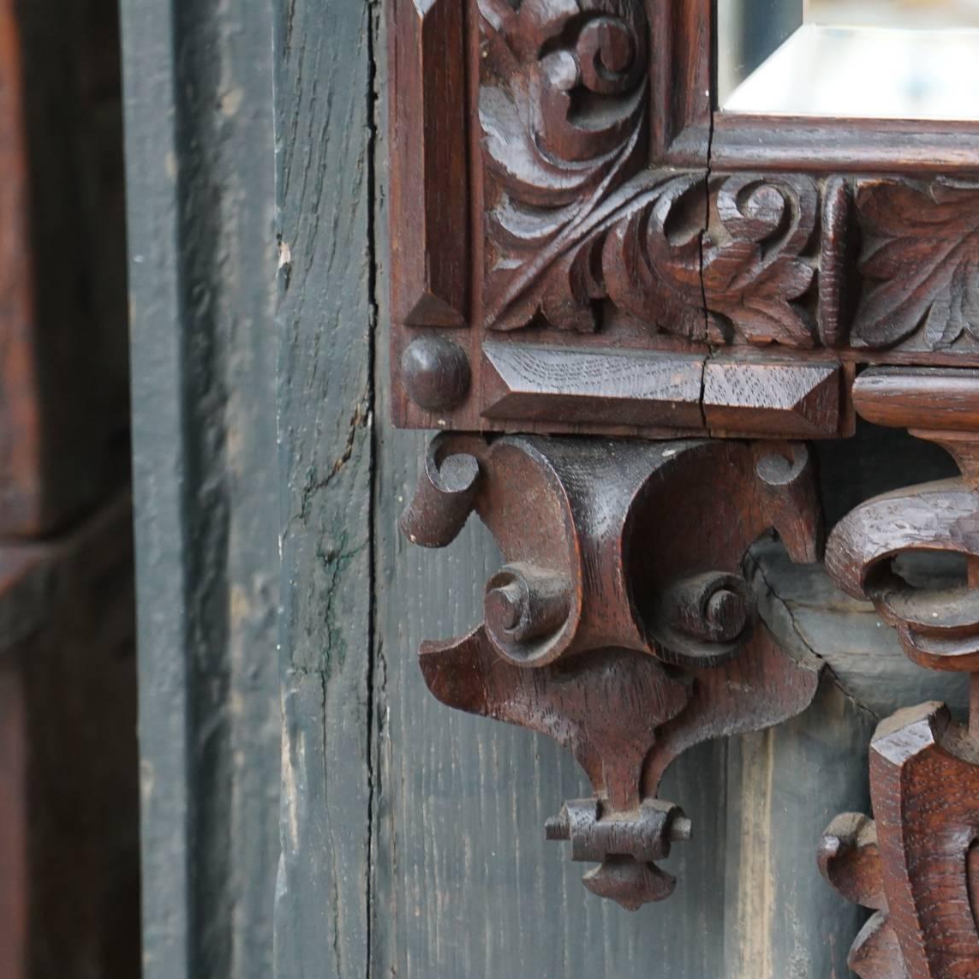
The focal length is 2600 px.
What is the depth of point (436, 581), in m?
0.75
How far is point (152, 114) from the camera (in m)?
0.77
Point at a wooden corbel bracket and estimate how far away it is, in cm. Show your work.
Pixel: (621, 612)
Edges: (599, 441), (653, 900)
Size in pixels = √((653 - 599)² + (900 - 441)²) = 462 px
True size ≈ 12.5 cm
Depth = focal length × true size / size in pixels = 2600 × 12.5 / 462 = 70.3 cm
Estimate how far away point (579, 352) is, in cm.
68.2
